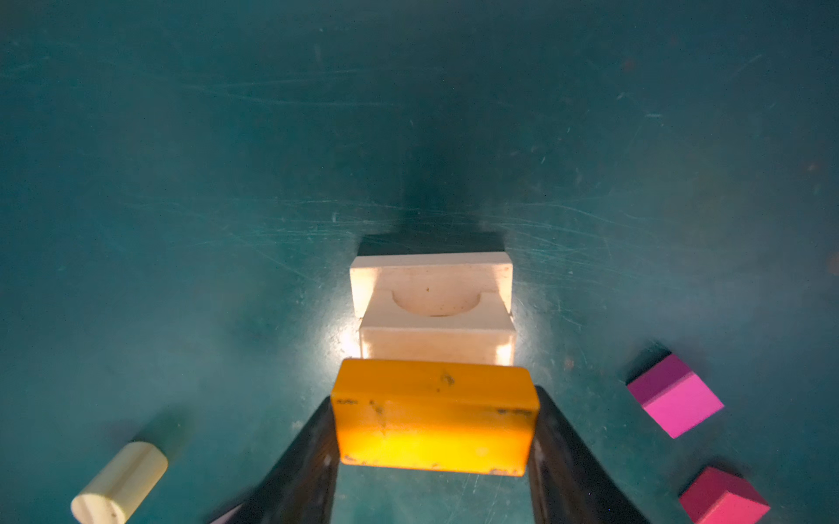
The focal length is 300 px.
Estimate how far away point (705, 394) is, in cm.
14.9
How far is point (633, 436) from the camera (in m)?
0.177
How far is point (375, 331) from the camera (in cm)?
11.0
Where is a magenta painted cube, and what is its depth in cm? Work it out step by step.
Location: (674, 395)
Endpoints: (651, 416), (698, 377)
Size in the image = sqrt((698 - 651)**2 + (416 - 377)**2) = 61 px
Physical size ~ 2.9 cm
Distance from the camera = focal length * physical size / size in the image = 300 * 2.9 / 61 = 14.3 cm
